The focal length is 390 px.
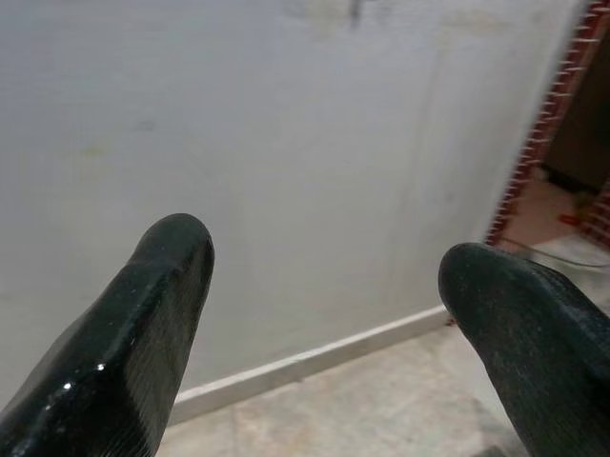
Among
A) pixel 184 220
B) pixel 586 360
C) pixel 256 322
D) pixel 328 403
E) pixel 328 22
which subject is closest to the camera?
pixel 586 360

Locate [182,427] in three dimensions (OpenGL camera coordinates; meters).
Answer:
(-0.267, -0.431, -0.823)

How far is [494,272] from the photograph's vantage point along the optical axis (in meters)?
0.083

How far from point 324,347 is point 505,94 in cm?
70.6

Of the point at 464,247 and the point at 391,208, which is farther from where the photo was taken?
the point at 391,208

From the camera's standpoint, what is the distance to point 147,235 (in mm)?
92

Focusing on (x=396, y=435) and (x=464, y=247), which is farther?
(x=396, y=435)

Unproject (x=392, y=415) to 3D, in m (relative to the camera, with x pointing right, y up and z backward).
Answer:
(0.202, -0.442, -0.896)

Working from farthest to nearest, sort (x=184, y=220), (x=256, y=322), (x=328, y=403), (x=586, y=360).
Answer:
1. (x=328, y=403)
2. (x=256, y=322)
3. (x=184, y=220)
4. (x=586, y=360)

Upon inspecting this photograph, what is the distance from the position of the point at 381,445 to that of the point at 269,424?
9.96 inches

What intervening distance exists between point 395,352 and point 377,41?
785mm

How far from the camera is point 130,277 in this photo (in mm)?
70

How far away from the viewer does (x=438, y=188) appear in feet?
2.791

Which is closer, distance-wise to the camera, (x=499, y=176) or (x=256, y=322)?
(x=256, y=322)

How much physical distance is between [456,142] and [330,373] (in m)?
0.626

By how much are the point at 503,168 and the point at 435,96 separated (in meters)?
0.332

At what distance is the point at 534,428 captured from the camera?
0.070 m

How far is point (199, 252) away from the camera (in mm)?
90

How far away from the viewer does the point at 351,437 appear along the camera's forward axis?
846 millimetres

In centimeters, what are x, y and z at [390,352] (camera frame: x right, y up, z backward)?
(22.8, -34.0, -103.8)

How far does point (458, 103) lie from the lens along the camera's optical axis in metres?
0.767

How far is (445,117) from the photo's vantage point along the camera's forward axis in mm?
766

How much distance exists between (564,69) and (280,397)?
959mm
